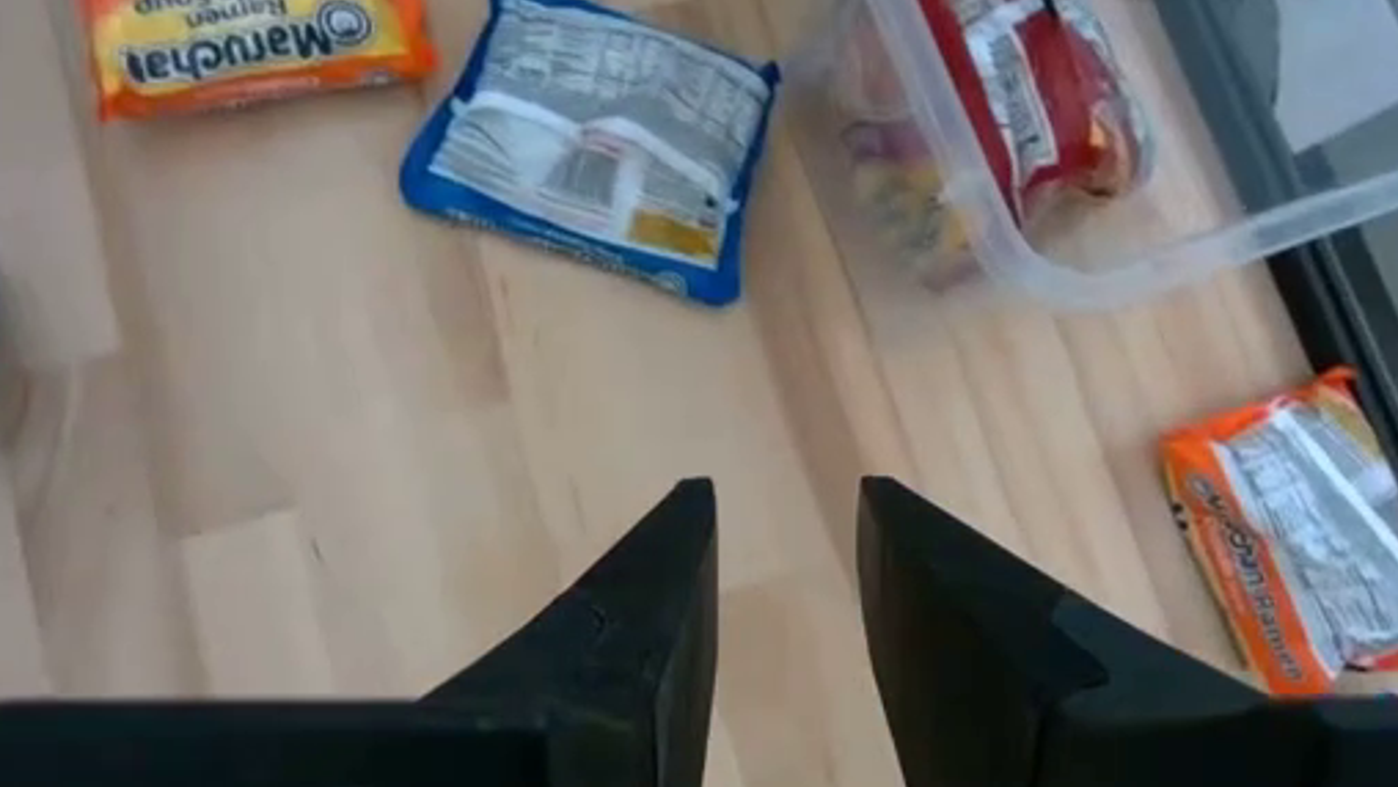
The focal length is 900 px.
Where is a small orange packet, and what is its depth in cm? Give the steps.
Position in the image: (1289, 513)
Edge pixels: (1249, 407), (1355, 667)
Size in pixels = sqrt((1355 - 1249)**2 + (667 - 407)**2) = 281 px
Real size ~ 11.9 cm
Depth = focal length * real size / size in pixels = 900 * 11.9 / 281 = 38.1 cm
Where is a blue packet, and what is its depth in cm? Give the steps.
Position in the image: (587, 149)
Edge pixels: (457, 80), (752, 177)
Size in pixels = sqrt((752 - 457)**2 + (177 - 80)**2) = 311 px
Real size ~ 13.2 cm
Depth = focal length * real size / size in pixels = 900 * 13.2 / 311 = 38.2 cm
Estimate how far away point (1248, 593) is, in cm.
39.8
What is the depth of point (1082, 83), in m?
0.307
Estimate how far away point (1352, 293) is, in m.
0.446
